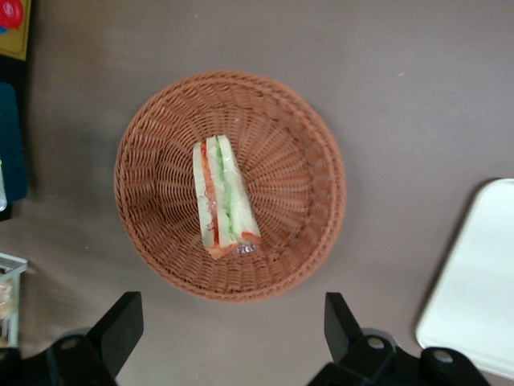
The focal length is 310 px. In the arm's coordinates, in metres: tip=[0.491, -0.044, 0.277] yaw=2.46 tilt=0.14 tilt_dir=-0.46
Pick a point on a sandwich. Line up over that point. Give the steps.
Sandwich: at (229, 227)
Where the gripper would land: (275, 198)
Gap right in the image ≈ -0.042 m
Gap up in the image ≈ -0.013 m
Image right, in the arm's axes = (cos(yaw), sin(yaw)) = (cos(2.46), sin(2.46)) = (-0.777, 0.630)
Image up, in the arm's axes = (-sin(yaw), cos(yaw)) = (-0.630, -0.777)
Move = gap right * image right + gap up * image up = -0.042 * (-0.777, 0.630) + (-0.013) * (-0.630, -0.777) = (0.041, -0.016) m
Target = tip + move = (0.491, -0.044) + (0.041, -0.016) = (0.532, -0.060) m
Distance to move = sqrt(0.041^2 + (-0.016)^2) = 0.044 m
Lined up to begin with (within 0.02 m)? 0.044 >= 0.02, so no
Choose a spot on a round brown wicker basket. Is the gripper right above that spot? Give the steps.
Round brown wicker basket: at (284, 146)
Where the gripper would land: (275, 198)
Gap right in the image ≈ 0.012 m
Gap up in the image ≈ 0.068 m
Image right, in the arm's axes = (cos(yaw), sin(yaw)) = (cos(2.46), sin(2.46)) = (-0.777, 0.630)
Image up, in the arm's axes = (-sin(yaw), cos(yaw)) = (-0.630, -0.777)
Move = gap right * image right + gap up * image up = 0.012 * (-0.777, 0.630) + 0.068 * (-0.630, -0.777) = (-0.052, -0.045) m
Target = tip + move = (0.491, -0.044) + (-0.052, -0.045) = (0.439, -0.089) m
Distance to move = sqrt((-0.052)^2 + (-0.045)^2) = 0.069 m
Lined up (within 0.02 m)? 0.069 >= 0.02, so no
